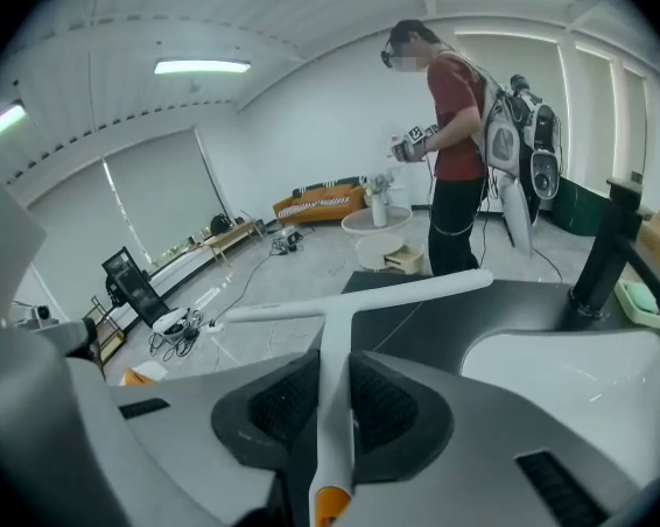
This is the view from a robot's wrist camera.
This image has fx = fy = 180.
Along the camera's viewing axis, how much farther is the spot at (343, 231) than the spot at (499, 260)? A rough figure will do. 1.4 m.
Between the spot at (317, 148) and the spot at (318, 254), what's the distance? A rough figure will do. 2.0 m.
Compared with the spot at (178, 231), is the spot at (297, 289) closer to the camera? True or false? True.
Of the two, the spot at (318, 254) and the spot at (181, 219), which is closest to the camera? The spot at (318, 254).
